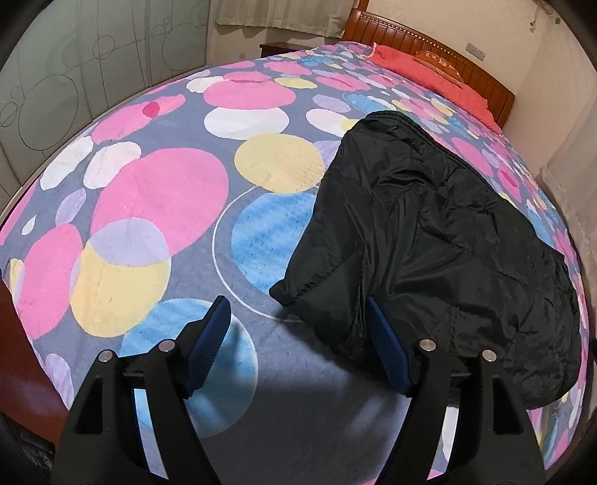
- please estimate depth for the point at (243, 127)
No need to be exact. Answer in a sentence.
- The point at (243, 127) lies at roughly 11 in from the camera.
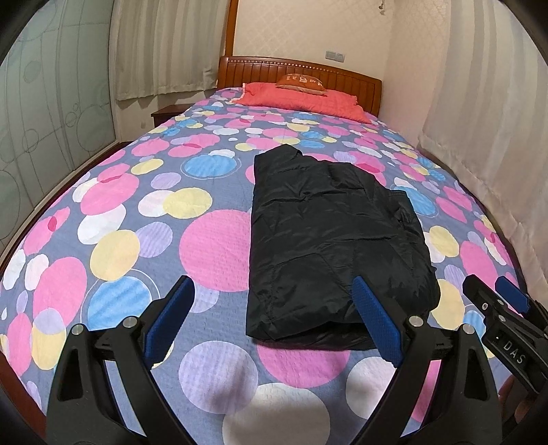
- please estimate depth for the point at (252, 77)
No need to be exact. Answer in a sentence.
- The point at (252, 77) lies at roughly 59 in from the camera.
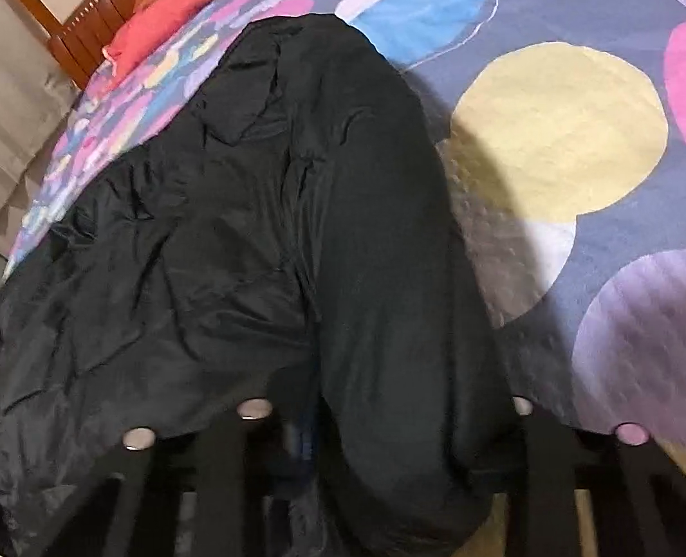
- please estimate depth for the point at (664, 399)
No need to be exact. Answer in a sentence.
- The point at (664, 399) lies at roughly 3 in from the camera.
